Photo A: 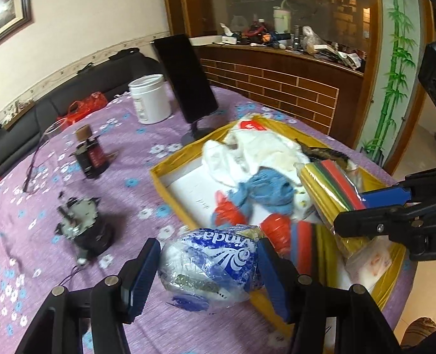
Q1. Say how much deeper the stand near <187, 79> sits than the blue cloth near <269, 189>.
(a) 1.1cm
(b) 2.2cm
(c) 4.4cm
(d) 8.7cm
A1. d

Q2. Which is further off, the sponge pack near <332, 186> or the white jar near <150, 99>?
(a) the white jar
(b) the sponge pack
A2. a

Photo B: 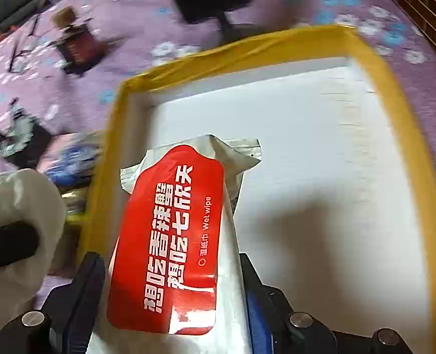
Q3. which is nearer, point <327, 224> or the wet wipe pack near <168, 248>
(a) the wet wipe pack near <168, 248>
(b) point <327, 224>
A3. a

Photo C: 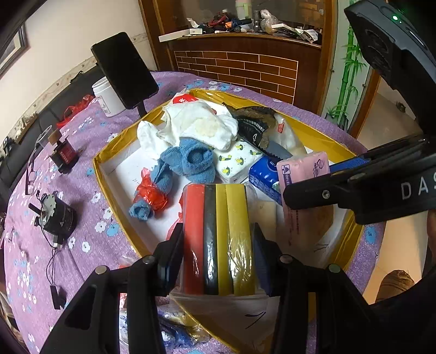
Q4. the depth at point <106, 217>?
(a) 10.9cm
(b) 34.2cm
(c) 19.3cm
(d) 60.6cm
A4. c

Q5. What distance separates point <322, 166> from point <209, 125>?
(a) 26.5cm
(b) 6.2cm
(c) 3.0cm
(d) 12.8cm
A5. d

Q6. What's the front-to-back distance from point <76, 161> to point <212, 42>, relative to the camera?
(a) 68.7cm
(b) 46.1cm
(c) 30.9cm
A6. b

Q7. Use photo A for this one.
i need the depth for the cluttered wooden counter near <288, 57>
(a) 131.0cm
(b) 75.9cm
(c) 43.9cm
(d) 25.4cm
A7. b

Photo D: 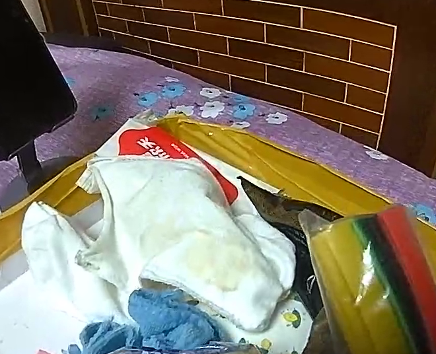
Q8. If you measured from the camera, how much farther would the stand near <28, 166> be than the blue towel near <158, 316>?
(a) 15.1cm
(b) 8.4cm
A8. a

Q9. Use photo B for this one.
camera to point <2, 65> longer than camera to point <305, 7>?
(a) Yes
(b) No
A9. a

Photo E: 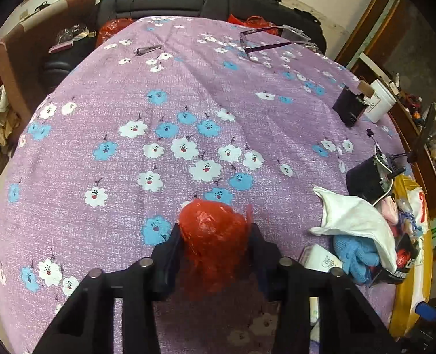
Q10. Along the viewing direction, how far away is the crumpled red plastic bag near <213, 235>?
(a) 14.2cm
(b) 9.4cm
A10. b

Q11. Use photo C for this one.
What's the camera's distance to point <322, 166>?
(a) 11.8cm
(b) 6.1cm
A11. a

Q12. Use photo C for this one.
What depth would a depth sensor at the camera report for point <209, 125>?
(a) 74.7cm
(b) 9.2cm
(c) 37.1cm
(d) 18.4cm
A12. d

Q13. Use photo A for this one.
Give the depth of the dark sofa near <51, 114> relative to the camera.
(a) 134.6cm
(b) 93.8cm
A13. b

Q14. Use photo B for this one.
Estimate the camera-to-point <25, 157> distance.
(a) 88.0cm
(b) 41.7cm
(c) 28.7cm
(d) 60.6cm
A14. c

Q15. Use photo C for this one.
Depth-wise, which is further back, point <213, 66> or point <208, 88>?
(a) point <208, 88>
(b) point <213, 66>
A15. b

